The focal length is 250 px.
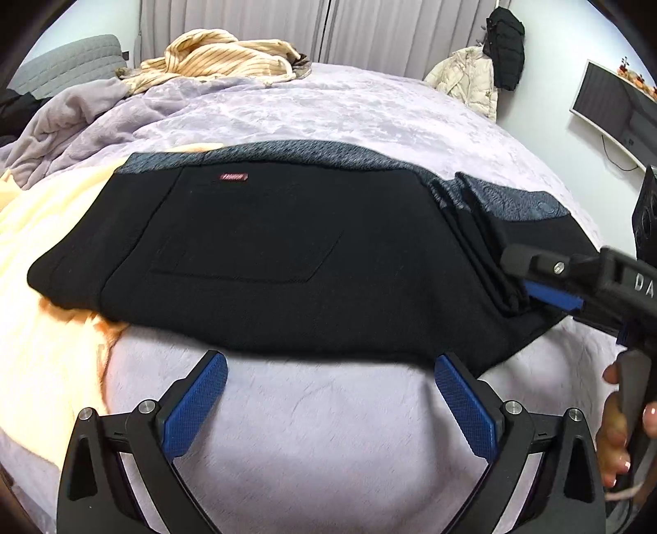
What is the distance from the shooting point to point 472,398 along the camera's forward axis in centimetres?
7.3

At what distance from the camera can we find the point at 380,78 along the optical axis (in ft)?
2.662

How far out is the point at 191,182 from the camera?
175mm

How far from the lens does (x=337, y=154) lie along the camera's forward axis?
0.686 feet

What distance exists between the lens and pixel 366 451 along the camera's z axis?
3.77 inches

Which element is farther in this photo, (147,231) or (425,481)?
(147,231)

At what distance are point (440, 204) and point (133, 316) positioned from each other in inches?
9.75

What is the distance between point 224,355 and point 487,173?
417 mm

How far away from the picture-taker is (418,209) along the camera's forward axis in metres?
0.195

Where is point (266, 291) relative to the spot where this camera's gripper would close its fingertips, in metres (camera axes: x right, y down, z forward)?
(-0.033, -0.029, 0.001)

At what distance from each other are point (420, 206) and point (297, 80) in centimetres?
78.0

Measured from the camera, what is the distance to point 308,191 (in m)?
0.187

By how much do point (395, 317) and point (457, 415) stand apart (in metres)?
0.064

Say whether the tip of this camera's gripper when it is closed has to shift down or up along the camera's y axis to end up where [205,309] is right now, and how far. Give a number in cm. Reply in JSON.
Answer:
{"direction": "up", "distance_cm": 1.9}

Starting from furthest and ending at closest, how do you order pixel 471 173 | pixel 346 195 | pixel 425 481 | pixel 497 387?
1. pixel 471 173
2. pixel 346 195
3. pixel 497 387
4. pixel 425 481

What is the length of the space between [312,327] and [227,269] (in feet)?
0.192

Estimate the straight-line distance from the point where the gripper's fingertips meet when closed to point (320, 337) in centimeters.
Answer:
1.3

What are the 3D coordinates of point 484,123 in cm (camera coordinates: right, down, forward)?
(56.0, -57.0, 66.7)

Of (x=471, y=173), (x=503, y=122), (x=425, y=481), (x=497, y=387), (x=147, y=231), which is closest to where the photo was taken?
(x=425, y=481)

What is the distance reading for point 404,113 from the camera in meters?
0.434

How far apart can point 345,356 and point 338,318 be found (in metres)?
0.020

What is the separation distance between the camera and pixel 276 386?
0.110 meters

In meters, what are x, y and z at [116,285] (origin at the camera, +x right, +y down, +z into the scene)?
(-0.129, 0.003, 0.113)

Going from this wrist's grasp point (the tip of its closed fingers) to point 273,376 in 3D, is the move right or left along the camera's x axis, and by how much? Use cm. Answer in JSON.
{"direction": "left", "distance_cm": 2.7}

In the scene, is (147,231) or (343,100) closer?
(147,231)

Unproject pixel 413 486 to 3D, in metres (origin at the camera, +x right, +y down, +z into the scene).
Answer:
(0.039, 0.098, 0.086)
